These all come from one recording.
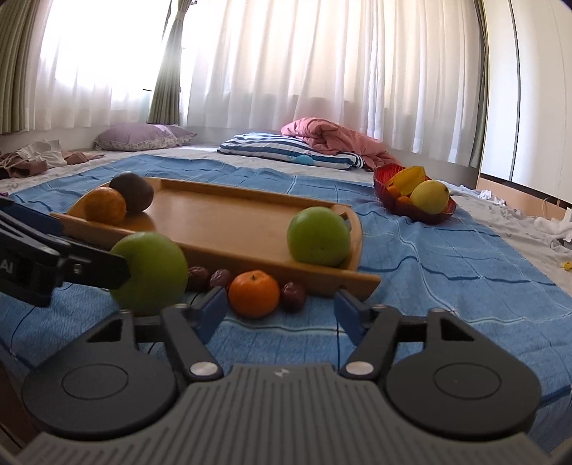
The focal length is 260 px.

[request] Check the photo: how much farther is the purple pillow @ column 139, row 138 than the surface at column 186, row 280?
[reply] 1106 millimeters
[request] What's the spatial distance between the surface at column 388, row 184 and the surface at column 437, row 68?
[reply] 1523 millimeters
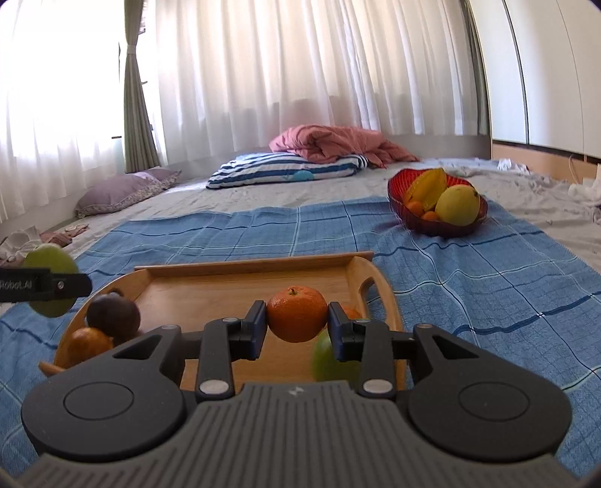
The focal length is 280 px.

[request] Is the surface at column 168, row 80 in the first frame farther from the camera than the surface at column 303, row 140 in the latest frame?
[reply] Yes
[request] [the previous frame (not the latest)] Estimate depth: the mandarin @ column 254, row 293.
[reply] 175 millimeters
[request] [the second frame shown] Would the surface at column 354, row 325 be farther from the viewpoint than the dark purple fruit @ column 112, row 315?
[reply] No
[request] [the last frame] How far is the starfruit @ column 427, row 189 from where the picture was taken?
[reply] 509 millimeters
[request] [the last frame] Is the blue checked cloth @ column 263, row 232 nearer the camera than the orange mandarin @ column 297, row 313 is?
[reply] No
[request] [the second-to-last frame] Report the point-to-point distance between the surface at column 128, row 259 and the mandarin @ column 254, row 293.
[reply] 87 millimeters
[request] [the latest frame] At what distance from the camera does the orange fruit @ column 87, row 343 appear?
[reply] 190 millimeters
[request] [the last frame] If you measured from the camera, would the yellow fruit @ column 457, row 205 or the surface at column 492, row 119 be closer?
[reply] The yellow fruit @ column 457, row 205
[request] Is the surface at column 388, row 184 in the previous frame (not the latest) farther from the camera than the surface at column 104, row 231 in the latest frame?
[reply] No
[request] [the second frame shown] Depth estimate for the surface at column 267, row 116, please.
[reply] 1605 millimeters
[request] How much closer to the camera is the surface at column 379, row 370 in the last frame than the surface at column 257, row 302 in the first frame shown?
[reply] 110 millimeters
